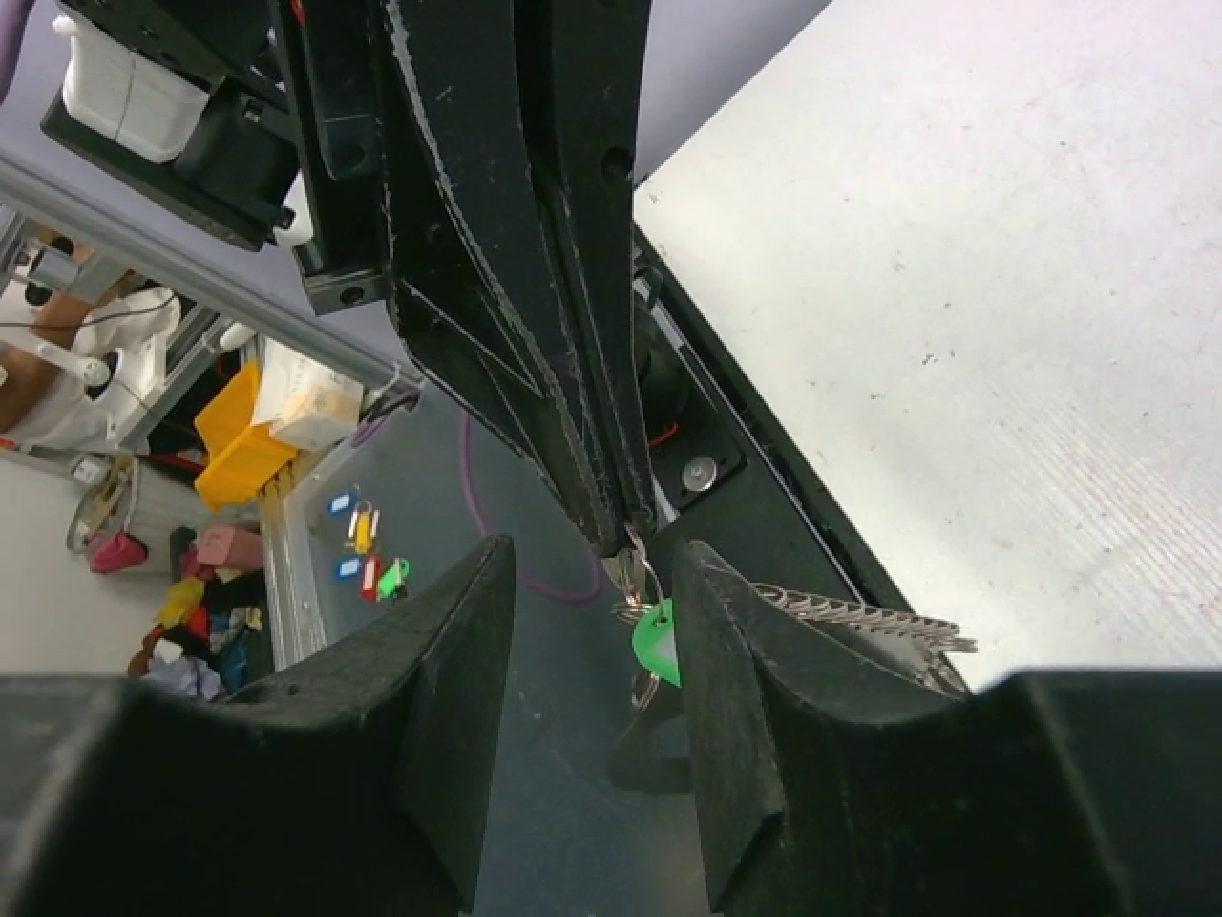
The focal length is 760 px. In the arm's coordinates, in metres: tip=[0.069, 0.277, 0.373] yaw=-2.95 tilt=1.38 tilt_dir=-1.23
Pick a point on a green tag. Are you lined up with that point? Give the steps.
Green tag: at (655, 629)
Spot straight below the gripper: (996, 726)
Gap right in the image ≈ -0.004 m
Gap up in the image ≈ -0.009 m, ignoring height (the point only appears above the landing spot because of the viewpoint)
Image right, in the arm's axes = (cos(yaw), sin(yaw)) = (cos(-2.95), sin(-2.95)) = (-0.982, -0.190)
Image up, in the arm's axes = (-sin(yaw), cos(yaw)) = (0.190, -0.982)
Move = gap right × image right + gap up × image up = -0.004 × (-0.982, -0.190) + (-0.009) × (0.190, -0.982) = (0.002, 0.010) m
Goal = tip + move = (0.069, 0.277) + (0.002, 0.010) = (0.071, 0.287) m
Length of the move = √(0.002² + 0.010²) = 0.010 m
Lined up (within 0.02 m)? 0.010 < 0.02, so yes
